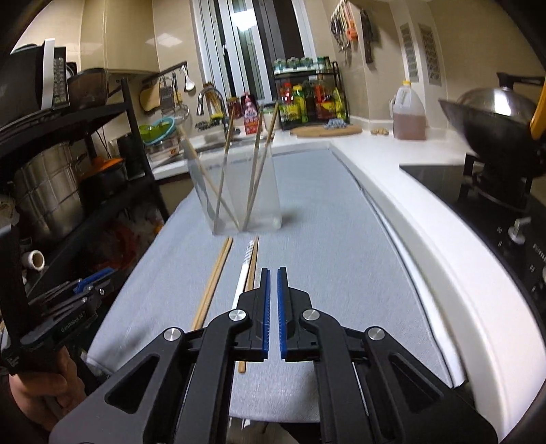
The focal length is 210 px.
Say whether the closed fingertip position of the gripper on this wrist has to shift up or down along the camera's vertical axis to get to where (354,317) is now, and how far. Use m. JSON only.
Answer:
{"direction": "down", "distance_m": 0.068}

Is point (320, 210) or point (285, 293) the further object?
point (320, 210)

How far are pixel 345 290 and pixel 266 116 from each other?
1205 mm

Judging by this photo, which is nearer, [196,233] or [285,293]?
[285,293]

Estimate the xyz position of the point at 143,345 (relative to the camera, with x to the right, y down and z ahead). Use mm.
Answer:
(-170, 159, 201)

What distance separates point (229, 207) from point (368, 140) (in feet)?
1.95

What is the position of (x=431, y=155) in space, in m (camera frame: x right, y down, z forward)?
(0.478, -0.204, 0.470)

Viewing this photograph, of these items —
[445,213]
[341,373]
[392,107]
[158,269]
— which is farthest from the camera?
[392,107]

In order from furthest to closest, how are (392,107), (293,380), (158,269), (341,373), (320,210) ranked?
(392,107)
(320,210)
(158,269)
(293,380)
(341,373)

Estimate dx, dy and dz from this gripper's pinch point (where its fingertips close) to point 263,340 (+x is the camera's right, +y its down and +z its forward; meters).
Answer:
(-0.004, 0.006, -0.061)

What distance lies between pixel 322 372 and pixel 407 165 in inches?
19.52

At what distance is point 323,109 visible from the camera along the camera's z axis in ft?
3.40

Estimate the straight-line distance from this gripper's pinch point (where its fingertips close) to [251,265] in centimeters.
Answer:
18.4

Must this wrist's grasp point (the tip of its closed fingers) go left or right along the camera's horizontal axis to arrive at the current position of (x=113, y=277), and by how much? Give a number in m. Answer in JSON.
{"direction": "left", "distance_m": 0.167}

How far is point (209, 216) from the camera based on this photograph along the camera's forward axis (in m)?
0.39

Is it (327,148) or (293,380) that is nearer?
(293,380)

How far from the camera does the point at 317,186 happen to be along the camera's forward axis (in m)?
0.50

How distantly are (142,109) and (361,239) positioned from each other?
1643mm

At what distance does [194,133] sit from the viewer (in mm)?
1291

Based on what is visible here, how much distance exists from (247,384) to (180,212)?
467 millimetres

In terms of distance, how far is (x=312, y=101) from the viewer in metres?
1.08

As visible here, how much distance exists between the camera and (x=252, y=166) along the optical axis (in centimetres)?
32.7

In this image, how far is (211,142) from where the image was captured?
1303 mm

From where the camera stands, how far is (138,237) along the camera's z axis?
0.85 meters

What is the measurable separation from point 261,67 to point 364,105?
2.563 ft

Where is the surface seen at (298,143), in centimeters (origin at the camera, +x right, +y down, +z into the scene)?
(10.2, -31.2, 77.5)

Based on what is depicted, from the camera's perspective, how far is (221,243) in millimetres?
375
